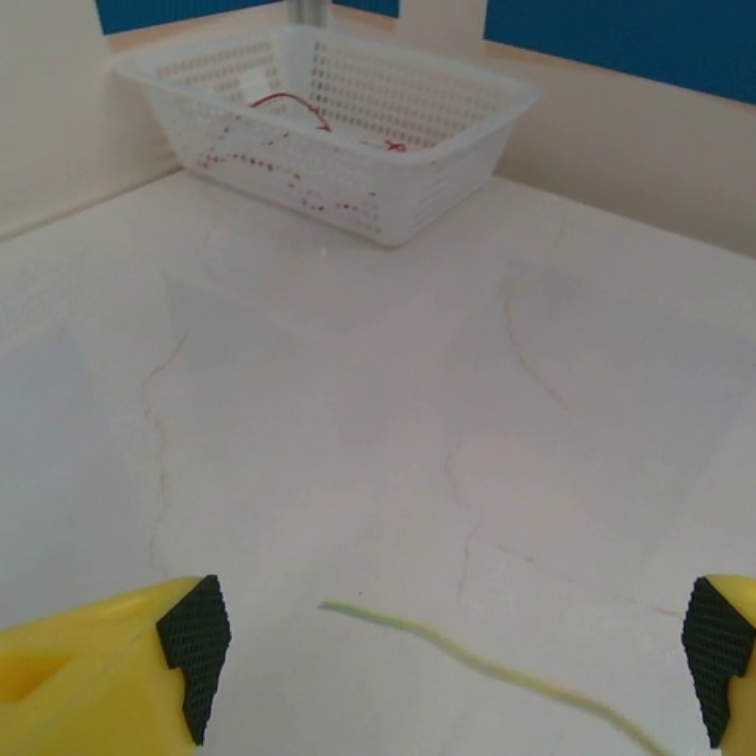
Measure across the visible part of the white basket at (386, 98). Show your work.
True size ≈ 36.7 cm
Edge pixels: (123, 63), (491, 174)
Size in the image = √((491 - 123)² + (174 - 63)²) = 384 px
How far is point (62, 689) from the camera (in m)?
0.06
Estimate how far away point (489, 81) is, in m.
0.65
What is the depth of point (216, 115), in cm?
53.5
